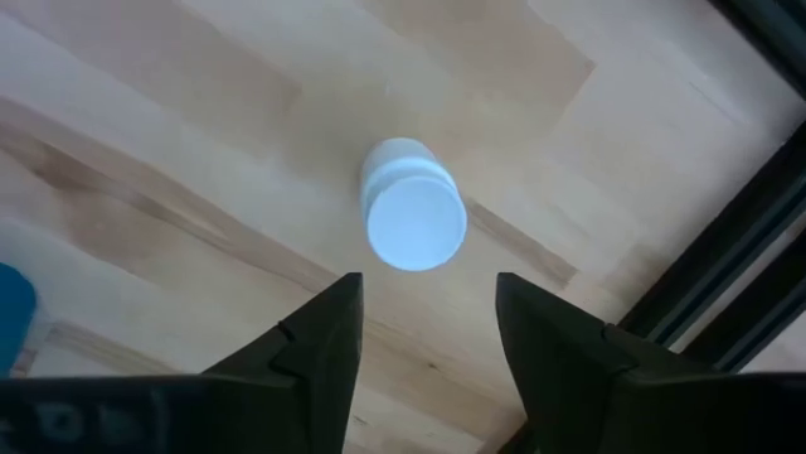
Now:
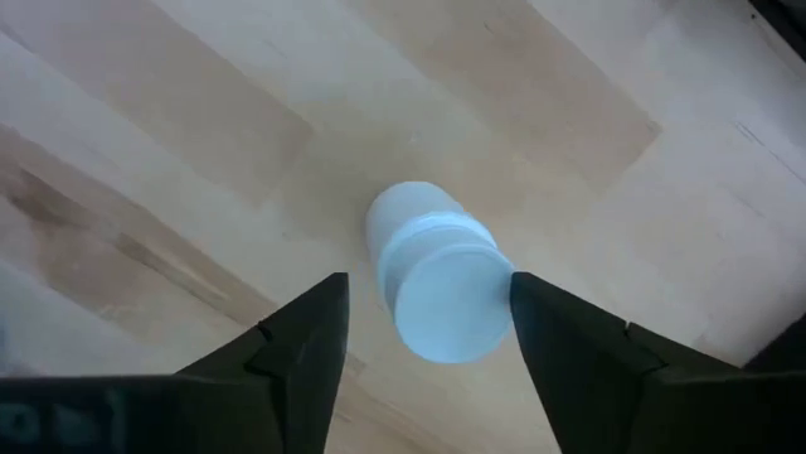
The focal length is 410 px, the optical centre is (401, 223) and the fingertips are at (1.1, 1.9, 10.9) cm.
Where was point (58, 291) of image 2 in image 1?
[87, 252]
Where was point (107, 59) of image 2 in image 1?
[109, 35]
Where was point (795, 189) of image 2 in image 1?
[708, 111]
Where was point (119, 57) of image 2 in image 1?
[119, 32]
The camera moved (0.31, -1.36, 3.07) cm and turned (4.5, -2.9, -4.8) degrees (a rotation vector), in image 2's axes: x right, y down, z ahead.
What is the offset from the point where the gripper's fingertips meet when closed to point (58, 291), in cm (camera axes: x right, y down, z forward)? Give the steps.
Match in image 1: (87, 252)
Lens distortion: small
Without the rotation = (87, 252) rotated by (-4.5, 2.9, 4.8) degrees = (114, 258)
Disparity in x = 114 − 58 = 56 px
Pixels from centre = 114 − 401 = -287 px
Depth = (focal length × move right − pixels from centre × move ahead) ÷ disparity = (410 × 0.31 − (-287) × 3.07) ÷ 56 = (127.1 − (-881.09)) ÷ 56 = 1008.19 ÷ 56 = 18.0 cm
Right of the camera ≈ -15.3 cm
Down from the camera ≈ 3.1 cm
Offset = (right, down, depth) − fingertips = (-15.3, 3.1, 18.0) − (1.1, 1.9, 10.9) = (-16.4, 1.2, 7.1) cm
Between the fingers? no
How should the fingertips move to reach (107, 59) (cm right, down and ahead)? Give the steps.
Match in image 1: (109, 35)
Lens distortion: small
Without the rotation = (109, 35) rotated by (-4.5, 2.9, 4.8) degrees = (162, 57)
Disparity in x = 162 − 107 = 55 px
Pixels from centre = 162 − 401 = -239 px
Depth = (focal length × move right − pixels from centre × move ahead) ÷ disparity = (410 × 0.31 − (-239) × 3.07) ÷ 55 = (127.1 − (-733.73)) ÷ 55 = 860.83 ÷ 55 = 15.7 cm
Right of the camera = (x − centre x) × depth ÷ focal length = (107 − 401) × 15.7 ÷ 410 = -11.3 cm
Down from the camera = (y − centre y) × depth ÷ focal length = (59 − 223) × 15.7 ÷ 410 = -6.3 cm
Offset = (right, down, depth) − fingertips = (-11.3, -6.3, 15.7) − (1.1, 1.9, 10.9) = (-12.4, -8.2, 4.8) cm
Between the fingers? no
